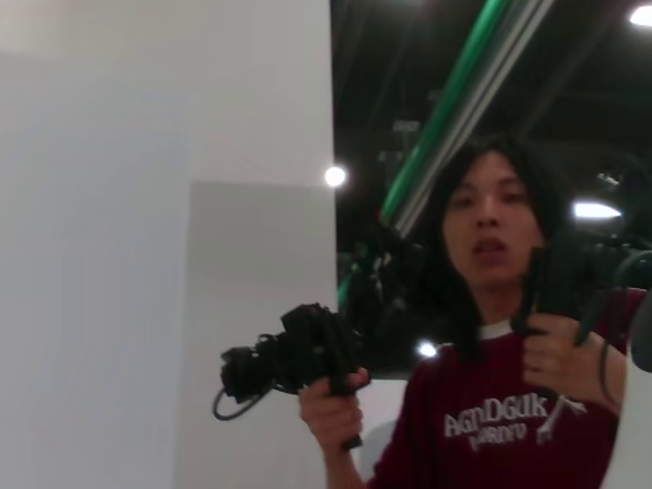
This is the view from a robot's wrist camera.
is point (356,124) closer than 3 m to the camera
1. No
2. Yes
1. No
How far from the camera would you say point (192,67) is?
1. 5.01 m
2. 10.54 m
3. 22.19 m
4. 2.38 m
4. 2.38 m
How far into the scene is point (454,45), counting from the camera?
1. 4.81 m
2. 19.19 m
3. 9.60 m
1. 4.81 m
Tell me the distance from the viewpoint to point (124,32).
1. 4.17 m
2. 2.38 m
2. 2.38 m
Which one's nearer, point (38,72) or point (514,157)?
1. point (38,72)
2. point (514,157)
1. point (38,72)
